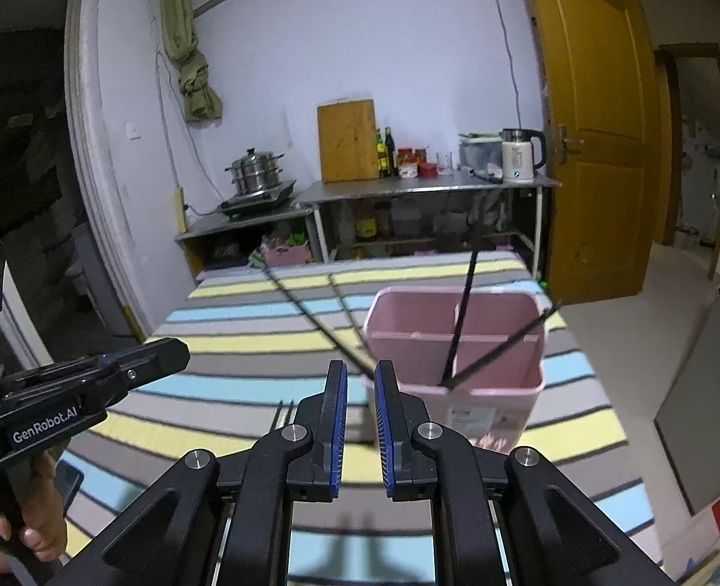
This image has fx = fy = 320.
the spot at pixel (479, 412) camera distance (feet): 0.7
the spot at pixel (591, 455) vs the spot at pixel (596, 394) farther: spot at pixel (596, 394)
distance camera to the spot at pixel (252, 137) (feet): 5.2
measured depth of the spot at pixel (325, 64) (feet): 4.5
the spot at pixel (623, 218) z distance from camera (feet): 4.1
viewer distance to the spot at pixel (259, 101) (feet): 4.8
